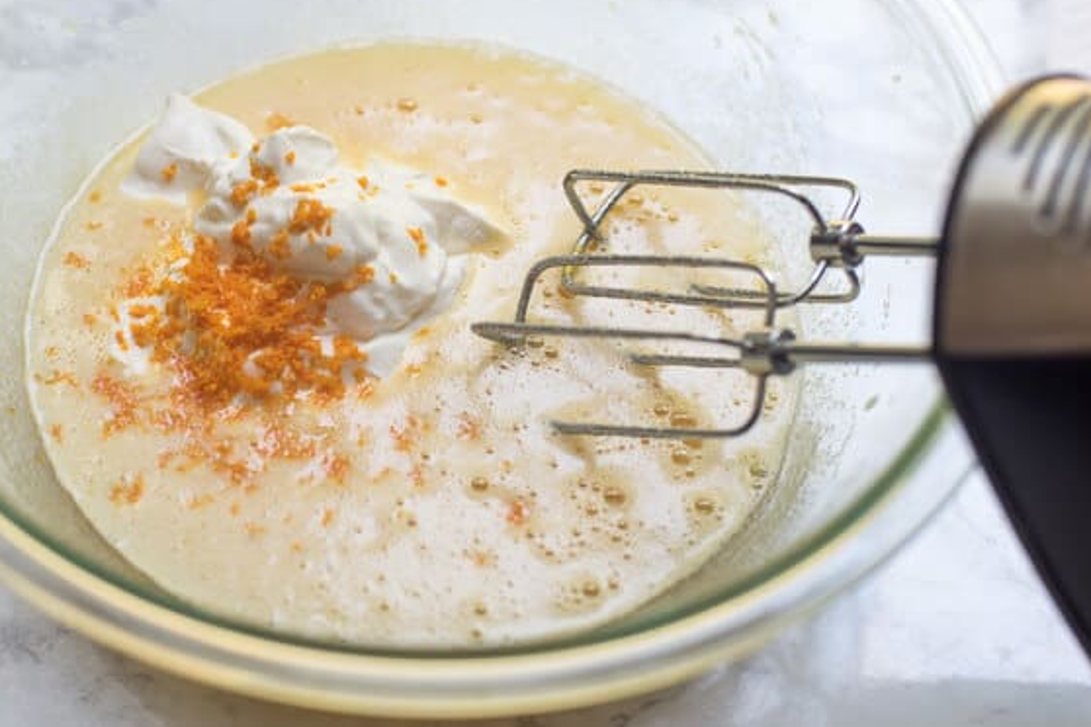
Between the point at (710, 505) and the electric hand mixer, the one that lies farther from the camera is the point at (710, 505).
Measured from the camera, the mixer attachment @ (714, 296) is 0.636 m away.
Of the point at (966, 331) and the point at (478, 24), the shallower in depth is the point at (966, 331).
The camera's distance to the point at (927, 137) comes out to 0.618 m.
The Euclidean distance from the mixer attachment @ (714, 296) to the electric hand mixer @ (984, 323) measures 0.173 m.
